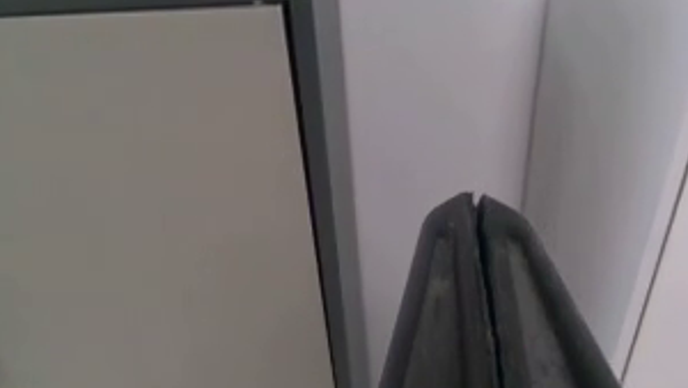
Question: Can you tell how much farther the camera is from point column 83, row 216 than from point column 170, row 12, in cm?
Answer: 7.2

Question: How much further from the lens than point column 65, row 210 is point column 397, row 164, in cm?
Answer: 34.1

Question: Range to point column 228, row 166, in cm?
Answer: 35.4

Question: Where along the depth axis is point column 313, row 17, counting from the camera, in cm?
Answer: 30.8

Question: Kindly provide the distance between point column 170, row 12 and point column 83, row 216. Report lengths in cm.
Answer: 12.3

